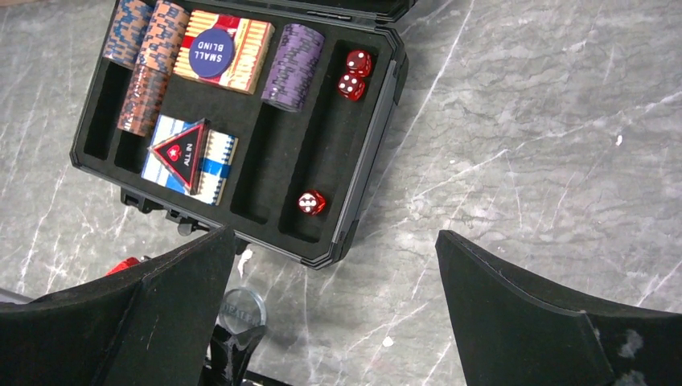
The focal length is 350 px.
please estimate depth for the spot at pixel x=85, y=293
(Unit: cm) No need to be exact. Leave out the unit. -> 8
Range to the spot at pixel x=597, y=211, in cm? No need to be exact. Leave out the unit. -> 28
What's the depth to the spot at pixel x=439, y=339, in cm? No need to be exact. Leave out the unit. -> 32
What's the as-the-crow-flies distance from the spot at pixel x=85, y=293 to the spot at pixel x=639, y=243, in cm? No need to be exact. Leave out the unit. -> 35
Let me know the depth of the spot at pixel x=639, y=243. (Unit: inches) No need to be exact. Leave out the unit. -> 11
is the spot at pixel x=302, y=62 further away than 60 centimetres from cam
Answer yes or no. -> No
